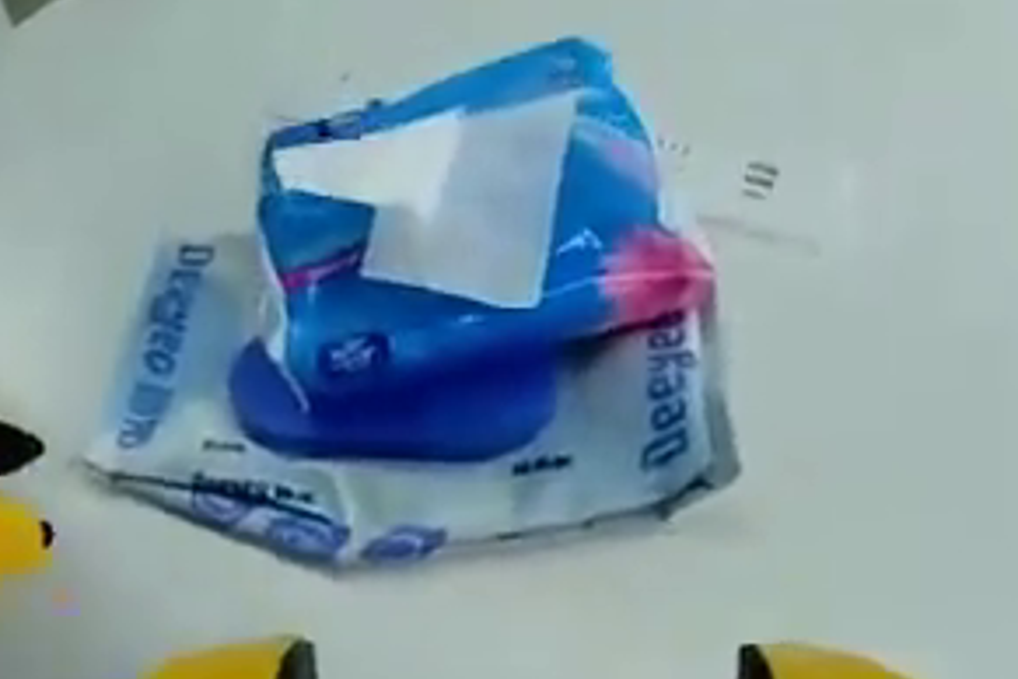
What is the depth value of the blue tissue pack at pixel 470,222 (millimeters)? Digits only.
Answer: 211
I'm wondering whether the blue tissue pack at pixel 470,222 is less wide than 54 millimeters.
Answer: nope
